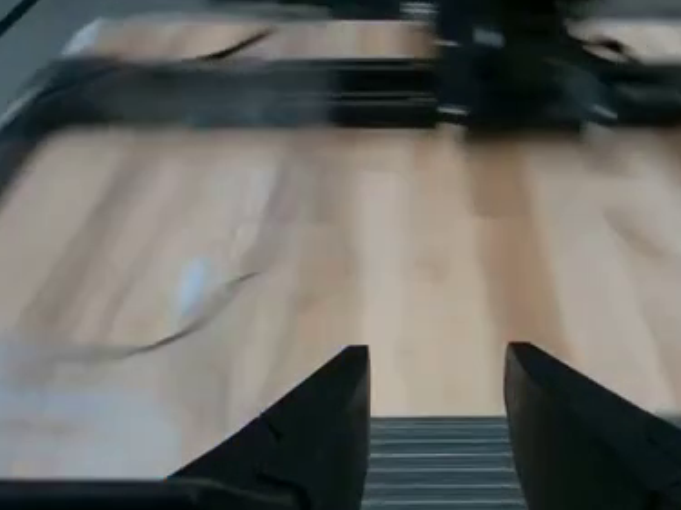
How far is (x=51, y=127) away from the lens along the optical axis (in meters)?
0.447

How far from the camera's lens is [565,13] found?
376mm

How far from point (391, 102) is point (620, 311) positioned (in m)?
0.216

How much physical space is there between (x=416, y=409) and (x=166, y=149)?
0.263 m

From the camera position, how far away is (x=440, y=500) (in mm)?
236

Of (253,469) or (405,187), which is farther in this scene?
(405,187)

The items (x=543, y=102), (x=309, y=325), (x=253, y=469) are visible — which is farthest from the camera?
(x=543, y=102)

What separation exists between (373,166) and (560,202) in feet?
0.402

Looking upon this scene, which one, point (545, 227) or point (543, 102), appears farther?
point (543, 102)

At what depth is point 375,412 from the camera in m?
0.266

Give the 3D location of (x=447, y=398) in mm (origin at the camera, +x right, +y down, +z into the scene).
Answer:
(50, 67, 268)

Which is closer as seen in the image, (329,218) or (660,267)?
(660,267)

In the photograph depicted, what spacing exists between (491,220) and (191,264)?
0.176 metres

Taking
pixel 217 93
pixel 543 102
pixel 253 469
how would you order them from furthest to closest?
pixel 217 93, pixel 543 102, pixel 253 469

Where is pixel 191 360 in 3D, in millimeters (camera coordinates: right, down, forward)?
(-73, 52, 295)

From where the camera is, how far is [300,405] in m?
0.078

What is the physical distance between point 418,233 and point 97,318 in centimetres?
18.1

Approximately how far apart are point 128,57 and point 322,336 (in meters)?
0.320

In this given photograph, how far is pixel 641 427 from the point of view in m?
0.068

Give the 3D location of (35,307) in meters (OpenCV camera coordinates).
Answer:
(-0.163, 0.029, 0.328)

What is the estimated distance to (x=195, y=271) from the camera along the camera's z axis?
33.7 centimetres

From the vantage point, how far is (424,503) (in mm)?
235

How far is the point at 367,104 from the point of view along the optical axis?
0.422 m
